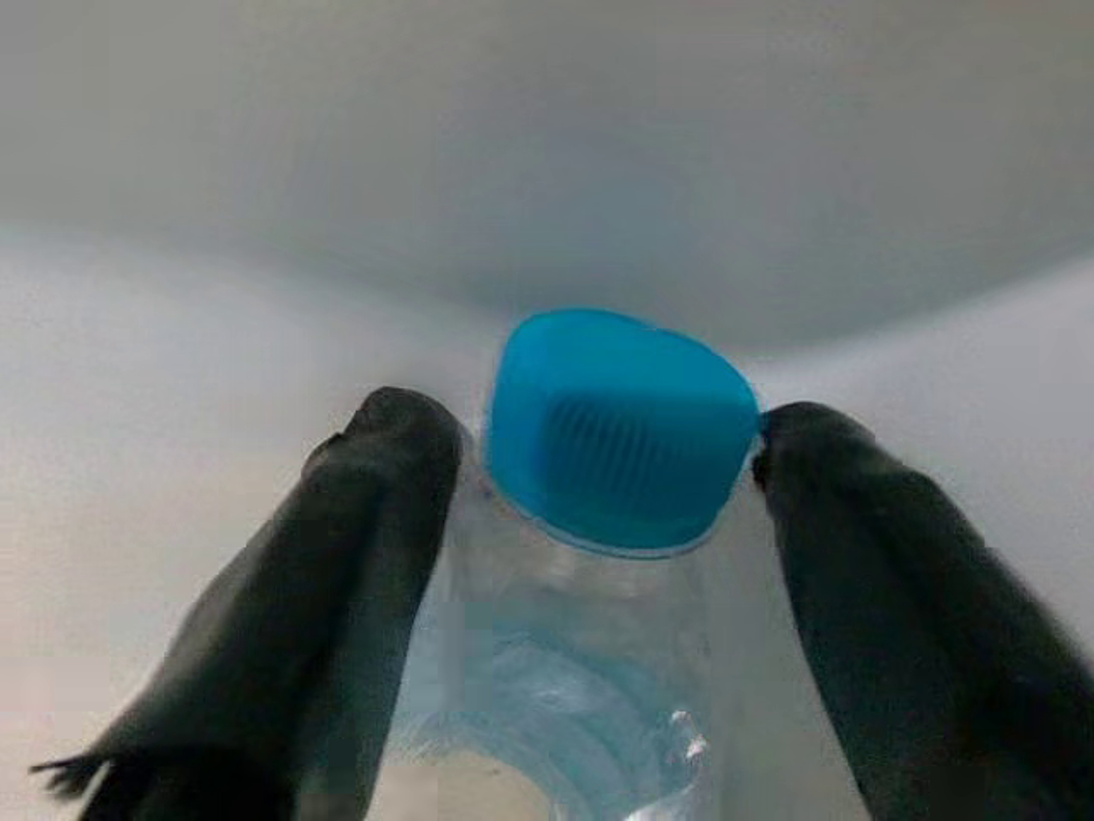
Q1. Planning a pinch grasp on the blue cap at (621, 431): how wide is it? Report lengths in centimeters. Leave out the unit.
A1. 3.4

